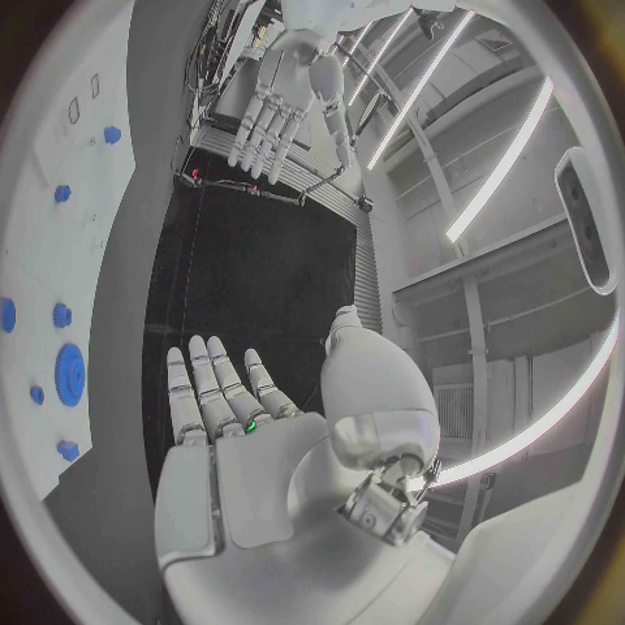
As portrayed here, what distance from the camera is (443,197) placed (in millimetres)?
1645

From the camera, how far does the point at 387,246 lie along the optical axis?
2106 mm

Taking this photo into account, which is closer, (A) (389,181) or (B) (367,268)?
(B) (367,268)

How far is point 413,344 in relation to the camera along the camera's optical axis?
2.14 meters

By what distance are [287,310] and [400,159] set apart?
131.11 inches

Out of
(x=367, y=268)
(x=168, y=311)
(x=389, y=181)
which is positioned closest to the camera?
(x=168, y=311)

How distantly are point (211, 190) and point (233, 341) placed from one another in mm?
695

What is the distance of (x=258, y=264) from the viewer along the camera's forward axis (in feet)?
3.21

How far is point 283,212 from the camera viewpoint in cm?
109.4

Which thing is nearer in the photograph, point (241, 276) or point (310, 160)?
point (241, 276)

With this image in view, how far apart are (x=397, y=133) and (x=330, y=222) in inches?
115.38

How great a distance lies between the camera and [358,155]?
7.150ft

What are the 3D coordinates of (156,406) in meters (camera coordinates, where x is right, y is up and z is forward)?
(-0.701, -0.355, 0.597)

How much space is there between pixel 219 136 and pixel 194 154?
0.30 meters

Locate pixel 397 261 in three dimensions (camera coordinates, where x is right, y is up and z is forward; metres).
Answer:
(1.267, 0.573, 2.219)

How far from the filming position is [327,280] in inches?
50.92

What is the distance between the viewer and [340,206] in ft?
5.26
